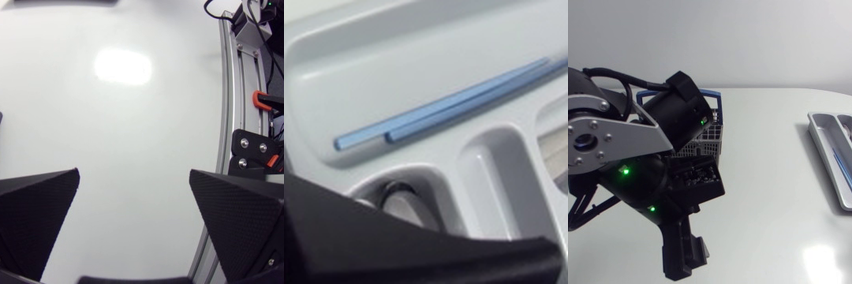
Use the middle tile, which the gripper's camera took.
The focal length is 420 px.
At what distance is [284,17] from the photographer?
23.9cm

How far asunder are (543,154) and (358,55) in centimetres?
14.1

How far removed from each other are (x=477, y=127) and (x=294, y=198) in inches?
6.04

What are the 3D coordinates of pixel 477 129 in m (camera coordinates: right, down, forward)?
(0.027, -0.006, 0.219)

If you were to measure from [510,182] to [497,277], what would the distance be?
0.657ft

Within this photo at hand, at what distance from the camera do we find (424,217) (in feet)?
0.710

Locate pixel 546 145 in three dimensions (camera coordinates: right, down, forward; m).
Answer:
(0.085, 0.005, 0.282)

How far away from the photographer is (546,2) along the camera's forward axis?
330mm

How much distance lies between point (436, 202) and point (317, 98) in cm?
9.0

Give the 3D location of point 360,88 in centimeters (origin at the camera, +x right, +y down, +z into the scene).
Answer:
(-3.9, -3.2, 24.4)

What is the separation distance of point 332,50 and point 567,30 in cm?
20.7

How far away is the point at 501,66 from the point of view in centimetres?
29.2

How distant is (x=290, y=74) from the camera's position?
0.736 feet

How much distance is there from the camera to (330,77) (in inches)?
9.39

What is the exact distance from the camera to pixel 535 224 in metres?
0.235

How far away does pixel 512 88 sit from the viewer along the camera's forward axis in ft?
0.936

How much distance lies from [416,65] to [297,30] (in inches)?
3.40

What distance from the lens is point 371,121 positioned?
242 mm
